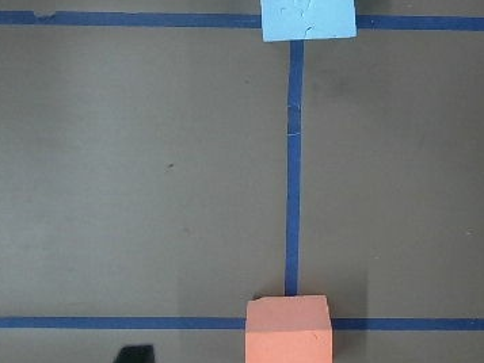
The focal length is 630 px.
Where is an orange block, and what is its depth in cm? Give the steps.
Location: (290, 350)
Opposite edges: (244, 352), (332, 352)
Apparent size = 332 - 244 = 88 px
Actual size: about 6.2 cm
Distance = focal length * actual size / apparent size = 630 * 6.2 / 88 = 44.4 cm
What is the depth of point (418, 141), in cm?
47.9
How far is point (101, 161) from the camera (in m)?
0.477
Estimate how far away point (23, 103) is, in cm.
46.7
